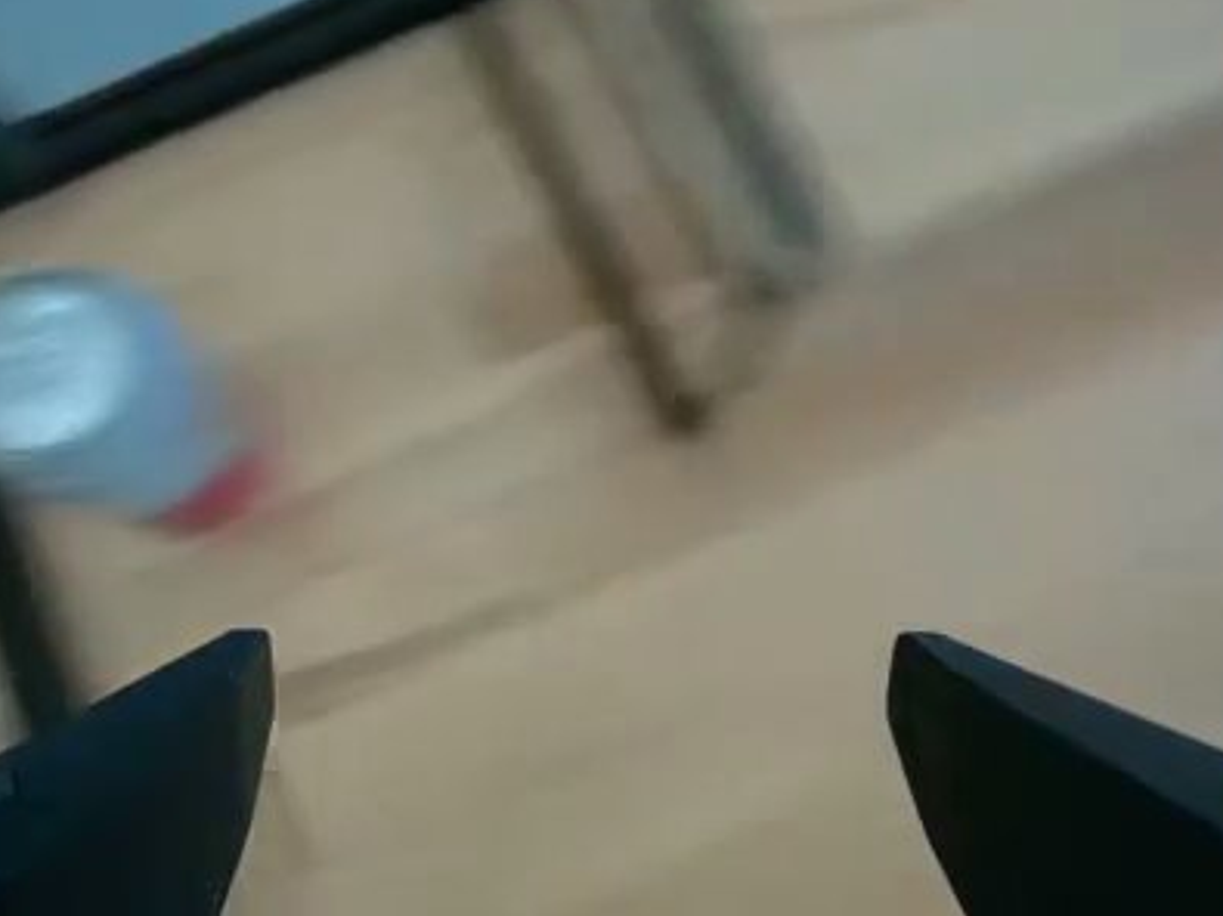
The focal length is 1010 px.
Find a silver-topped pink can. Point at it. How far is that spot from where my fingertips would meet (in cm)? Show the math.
Where the fingertips would meet: at (578, 672), depth ≈ 11.0 cm
Silver-topped pink can: at (60, 394), depth ≈ 26.2 cm
Ahead = object depth − fingertip depth = 26.2 − 11.0 = 15.2 cm
Right of the fingertips ≈ -12.1 cm
Down from the fingertips ≈ -4.6 cm
Distance = √(ahead² + right² + down²) = √(15.2² + (-12.1)² + (-4.6)²) = 20.0 cm
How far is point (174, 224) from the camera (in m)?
0.405
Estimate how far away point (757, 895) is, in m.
0.347
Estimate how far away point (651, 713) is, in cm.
36.0
